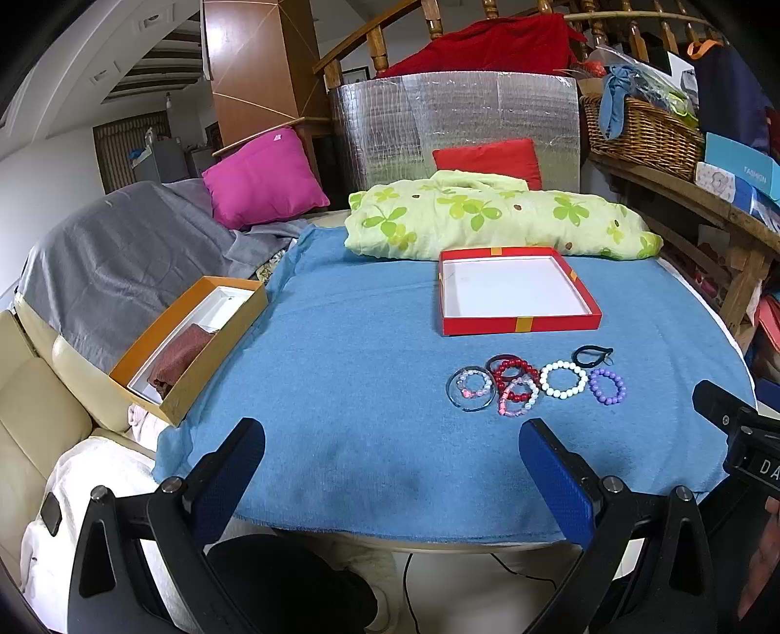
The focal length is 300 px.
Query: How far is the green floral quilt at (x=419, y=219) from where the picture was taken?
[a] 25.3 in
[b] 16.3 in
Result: [a]
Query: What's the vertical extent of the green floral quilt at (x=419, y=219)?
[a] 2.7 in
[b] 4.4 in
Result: [b]
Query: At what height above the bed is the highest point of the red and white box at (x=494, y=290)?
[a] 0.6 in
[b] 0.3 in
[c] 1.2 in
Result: [c]
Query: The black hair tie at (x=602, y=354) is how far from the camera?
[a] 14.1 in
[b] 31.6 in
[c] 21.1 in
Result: [a]
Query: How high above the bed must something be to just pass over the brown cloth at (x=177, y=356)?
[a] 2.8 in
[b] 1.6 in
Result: [a]
